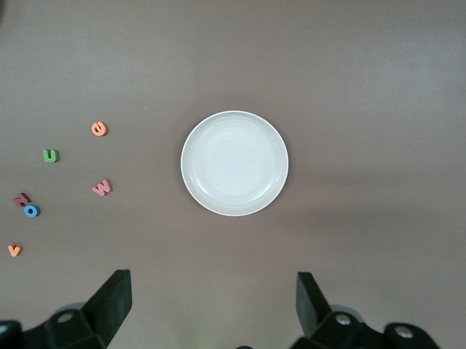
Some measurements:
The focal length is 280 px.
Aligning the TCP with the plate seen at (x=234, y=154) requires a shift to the right.
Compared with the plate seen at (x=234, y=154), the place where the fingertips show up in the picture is lower.
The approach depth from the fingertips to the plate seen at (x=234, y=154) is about 379 millimeters.
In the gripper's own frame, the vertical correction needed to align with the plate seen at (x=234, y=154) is 56 millimeters up.
